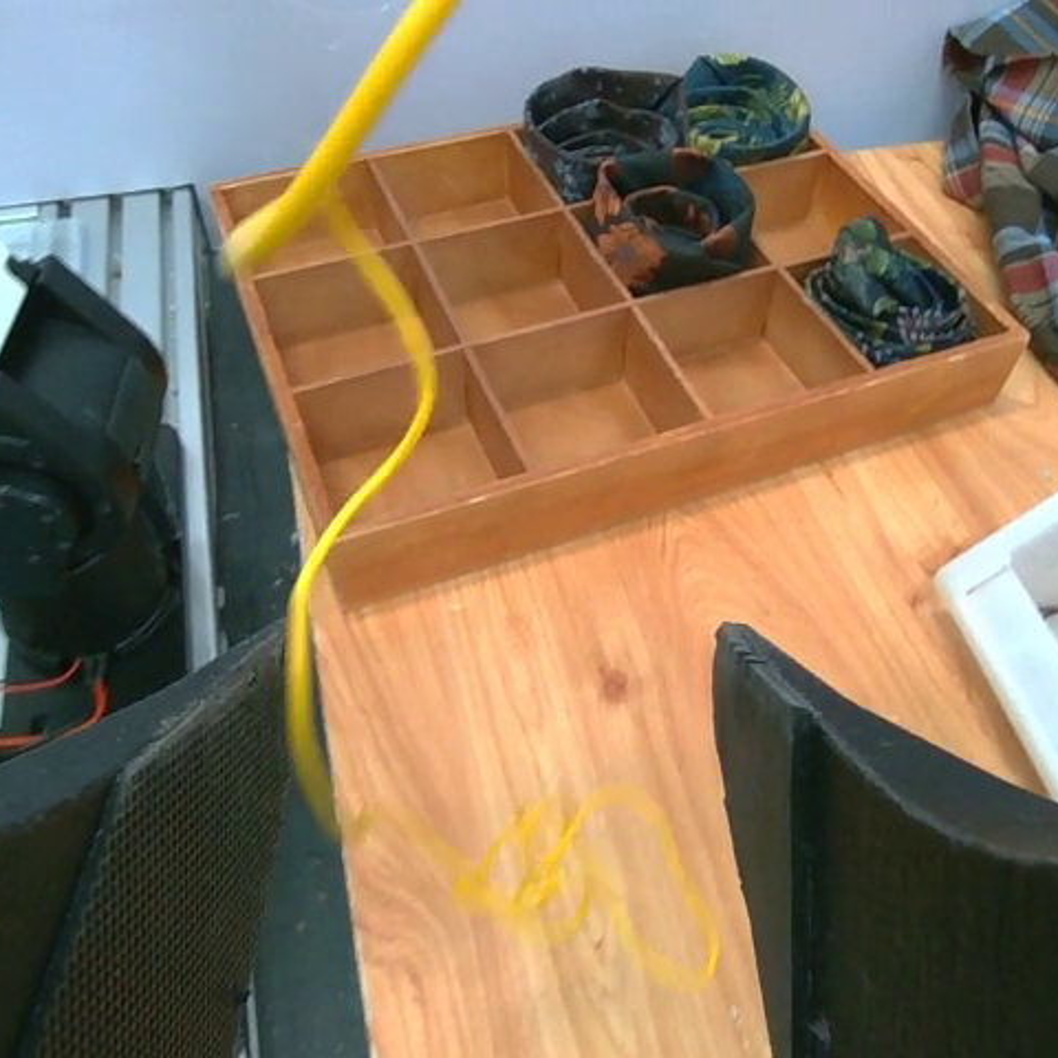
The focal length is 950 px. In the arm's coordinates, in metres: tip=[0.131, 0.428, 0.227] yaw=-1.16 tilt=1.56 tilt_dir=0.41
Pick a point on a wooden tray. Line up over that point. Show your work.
Wooden tray: at (624, 402)
Where the gripper would land: (502, 993)
Gap right in the picture ≈ 0.051 m
Gap up in the picture ≈ 0.273 m
Picture right, in the arm's axes = (cos(yaw), sin(yaw)) = (cos(-1.16), sin(-1.16)) = (0.399, -0.917)
Picture up, in the arm's axes = (-sin(yaw), cos(yaw)) = (0.917, 0.399)
Move = gap right × picture right + gap up × picture up = 0.051 × (0.399, -0.917) + 0.273 × (0.917, 0.399) = (0.271, 0.062) m
Goal = tip + move = (0.131, 0.428) + (0.271, 0.062) = (0.402, 0.490) m
Distance to move = √(0.271² + 0.062²) = 0.278 m
Already lined up (within 0.02 m)? 0.278 ≥ 0.02, so no
